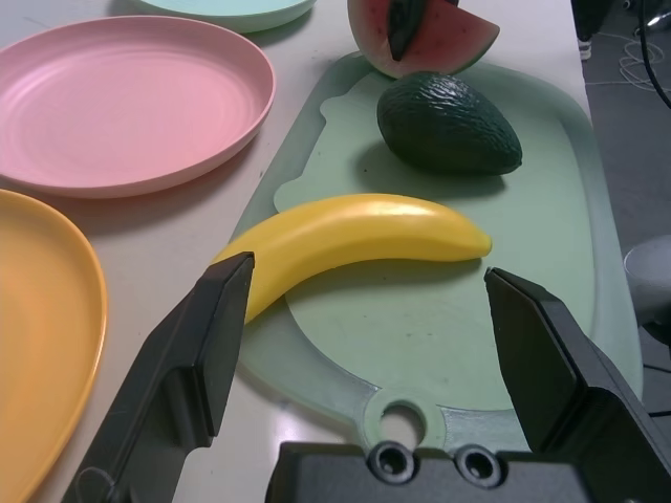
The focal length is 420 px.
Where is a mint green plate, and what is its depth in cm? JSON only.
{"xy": [369, 337], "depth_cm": 20.3}
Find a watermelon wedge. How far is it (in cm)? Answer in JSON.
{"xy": [406, 37], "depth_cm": 31.2}
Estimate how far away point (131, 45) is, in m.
0.330
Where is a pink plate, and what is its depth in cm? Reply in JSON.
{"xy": [129, 105], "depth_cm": 29.6}
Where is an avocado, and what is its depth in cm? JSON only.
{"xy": [436, 123], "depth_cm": 24.3}
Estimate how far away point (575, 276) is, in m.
0.229
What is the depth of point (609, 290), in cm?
22.3
